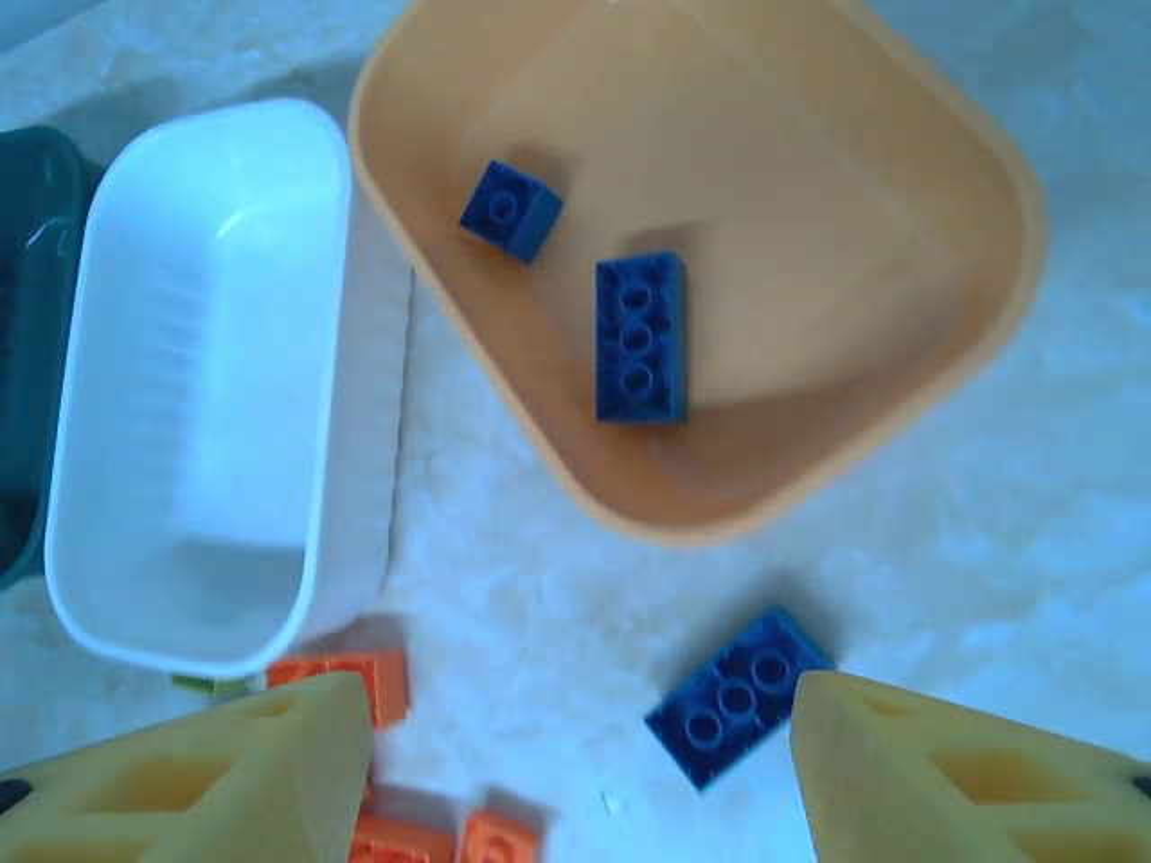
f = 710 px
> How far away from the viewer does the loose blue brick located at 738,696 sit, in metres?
~0.248 m
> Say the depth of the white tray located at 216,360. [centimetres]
~38.5 cm
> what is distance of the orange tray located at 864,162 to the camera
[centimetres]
~26.4 cm
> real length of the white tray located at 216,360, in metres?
~0.248 m
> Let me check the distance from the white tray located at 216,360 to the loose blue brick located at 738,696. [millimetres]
~317 mm
